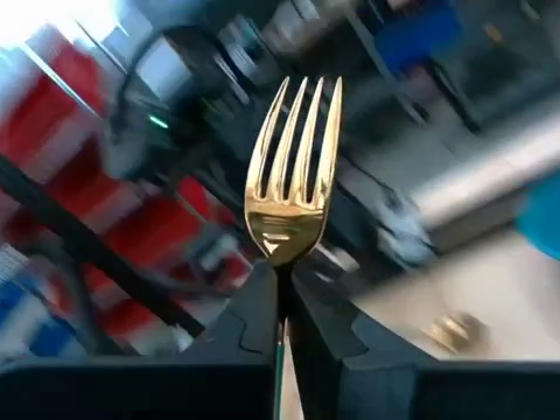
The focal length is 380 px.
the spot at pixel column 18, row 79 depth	153.0cm
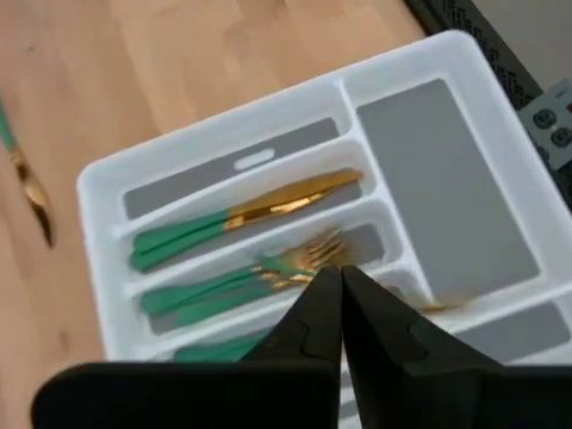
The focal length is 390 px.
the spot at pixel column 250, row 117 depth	36.8cm
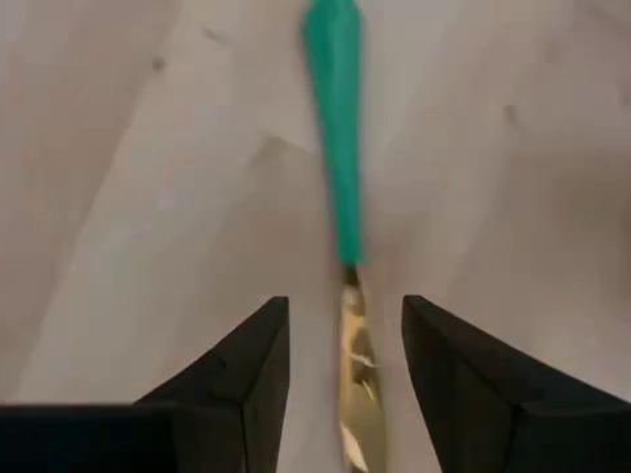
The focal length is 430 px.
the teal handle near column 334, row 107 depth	16.3cm
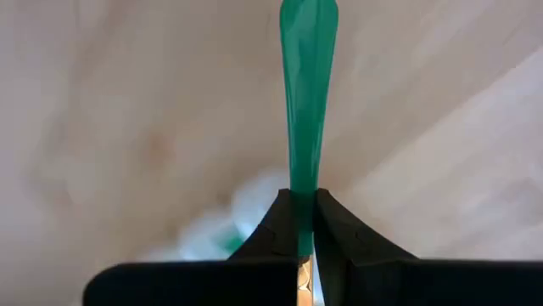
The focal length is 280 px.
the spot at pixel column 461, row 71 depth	17.1cm
